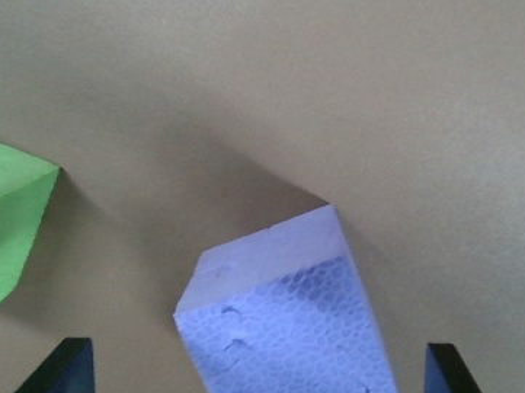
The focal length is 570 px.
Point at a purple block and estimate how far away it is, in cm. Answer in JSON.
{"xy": [272, 315], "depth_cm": 17.5}
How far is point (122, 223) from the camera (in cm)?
23.3
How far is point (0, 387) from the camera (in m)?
0.246
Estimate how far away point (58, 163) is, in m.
0.228
